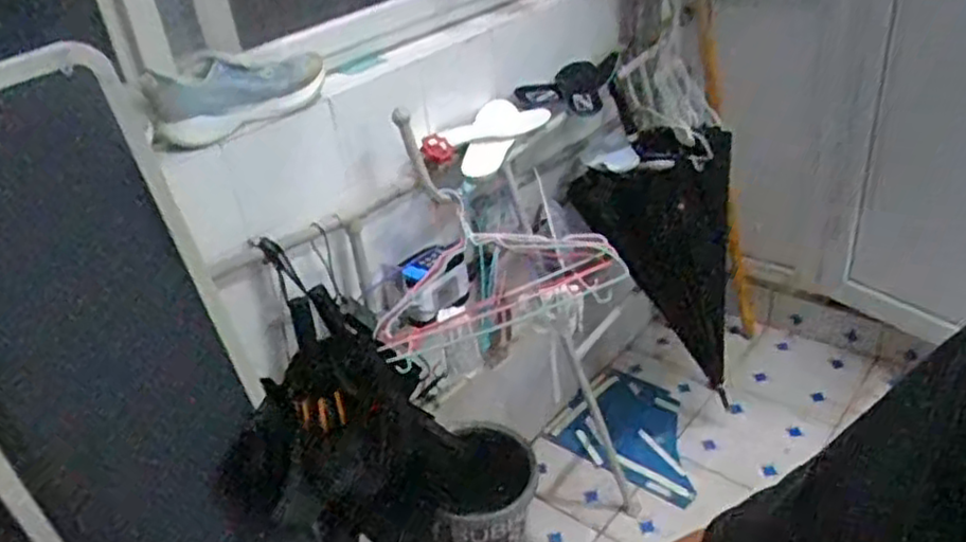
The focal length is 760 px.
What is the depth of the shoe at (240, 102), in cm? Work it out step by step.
Opposite edges: (149, 117), (323, 60)
True size across the line of sight: about 26.5 cm
Size in the image = sqrt((323 - 149)^2 + (117 - 60)^2) = 183 px
Distance from the camera = focal length * true size / size in the image = 760 * 26.5 / 183 = 110.1 cm
